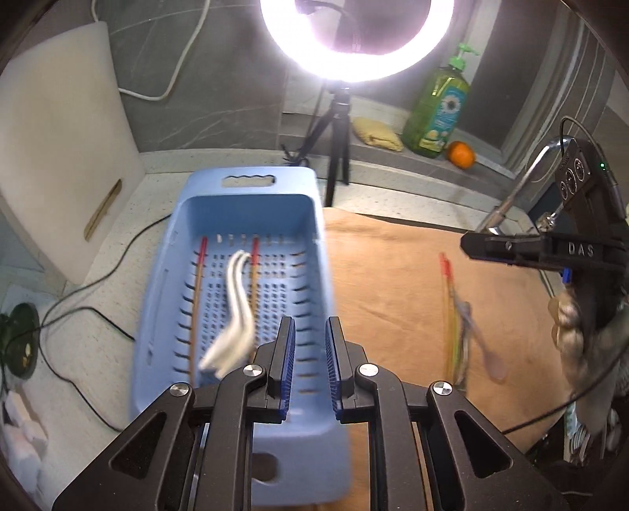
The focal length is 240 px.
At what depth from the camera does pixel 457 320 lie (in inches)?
10.70

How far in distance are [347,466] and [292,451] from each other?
43 millimetres

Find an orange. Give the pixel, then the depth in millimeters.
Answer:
(461,153), 429 millimeters

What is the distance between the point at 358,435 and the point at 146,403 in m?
0.190

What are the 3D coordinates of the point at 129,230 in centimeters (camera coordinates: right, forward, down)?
(-28.9, 30.4, -5.0)

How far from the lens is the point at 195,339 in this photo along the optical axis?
236mm

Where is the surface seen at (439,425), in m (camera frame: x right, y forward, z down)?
(0.038, 0.052, 0.048)

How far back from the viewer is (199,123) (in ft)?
1.112

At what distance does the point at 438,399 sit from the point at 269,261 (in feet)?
0.867

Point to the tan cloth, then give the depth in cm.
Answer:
(393, 283), 28.6 cm

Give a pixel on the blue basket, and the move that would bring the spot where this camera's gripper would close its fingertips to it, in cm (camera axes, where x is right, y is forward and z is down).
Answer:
(165, 298), offset (-14.4, 7.7, 0.2)

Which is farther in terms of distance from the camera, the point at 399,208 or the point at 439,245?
the point at 399,208

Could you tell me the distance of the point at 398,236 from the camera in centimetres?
33.4

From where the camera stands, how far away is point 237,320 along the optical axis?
236mm

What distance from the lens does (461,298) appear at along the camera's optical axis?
29.4 centimetres

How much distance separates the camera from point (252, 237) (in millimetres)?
317

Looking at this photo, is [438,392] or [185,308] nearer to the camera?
[438,392]

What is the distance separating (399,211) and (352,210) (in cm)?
10.1

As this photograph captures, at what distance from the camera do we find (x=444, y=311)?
0.277 m

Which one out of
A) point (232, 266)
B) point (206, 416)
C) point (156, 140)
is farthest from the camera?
point (156, 140)
